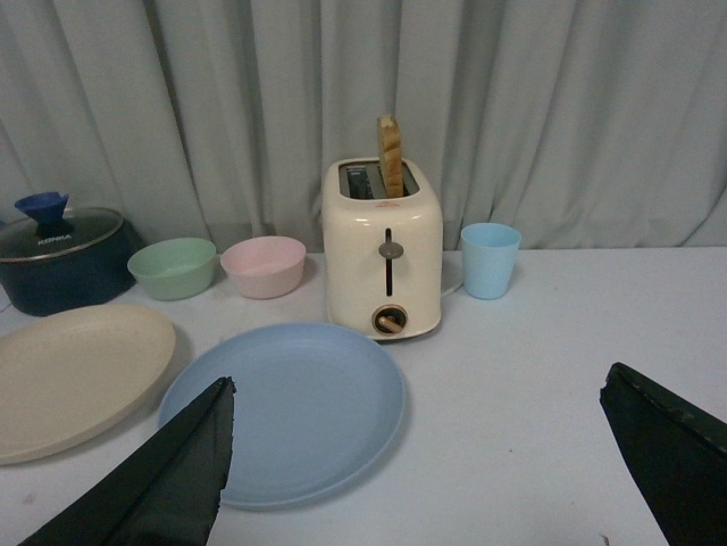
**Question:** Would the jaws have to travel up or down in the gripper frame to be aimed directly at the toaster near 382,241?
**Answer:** To aim directly at the toaster near 382,241, the end effector must shift, in its own frame, down.

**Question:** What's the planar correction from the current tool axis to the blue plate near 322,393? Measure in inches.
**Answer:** To line the gripper up with the blue plate near 322,393 in its own frame, it should move 2.0in to the left and 10.1in down.

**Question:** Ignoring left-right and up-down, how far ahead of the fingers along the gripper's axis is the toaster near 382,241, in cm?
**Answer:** 33.6cm along the approach axis.

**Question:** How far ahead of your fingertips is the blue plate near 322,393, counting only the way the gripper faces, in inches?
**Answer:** About 10.3in along the axis.

